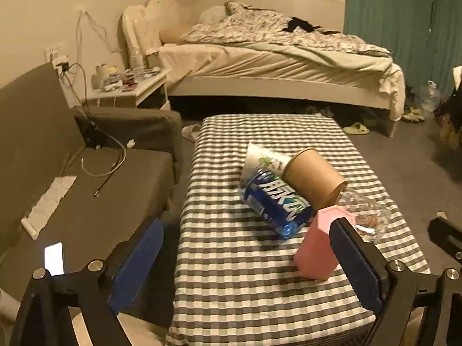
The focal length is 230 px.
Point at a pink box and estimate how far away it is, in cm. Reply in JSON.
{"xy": [315, 261], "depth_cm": 24.4}
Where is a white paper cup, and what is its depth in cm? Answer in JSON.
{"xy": [258, 157], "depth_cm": 38.6}
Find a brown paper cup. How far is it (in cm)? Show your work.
Position in the image: (309, 173)
Endpoints: (292, 157), (337, 200)
Size in pixels = sqrt((337 - 292)^2 + (200 - 157)^2) = 62 px
Real size ≈ 10.1 cm
Depth = focal length * real size / size in pixels = 230 * 10.1 / 62 = 37.5 cm
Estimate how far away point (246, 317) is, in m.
0.22
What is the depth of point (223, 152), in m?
0.50
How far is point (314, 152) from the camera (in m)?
0.37
